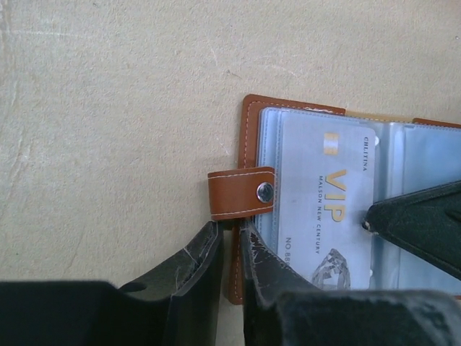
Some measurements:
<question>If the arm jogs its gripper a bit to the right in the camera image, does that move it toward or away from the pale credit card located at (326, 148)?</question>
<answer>toward</answer>
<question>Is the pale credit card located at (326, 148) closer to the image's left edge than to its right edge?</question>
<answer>no</answer>
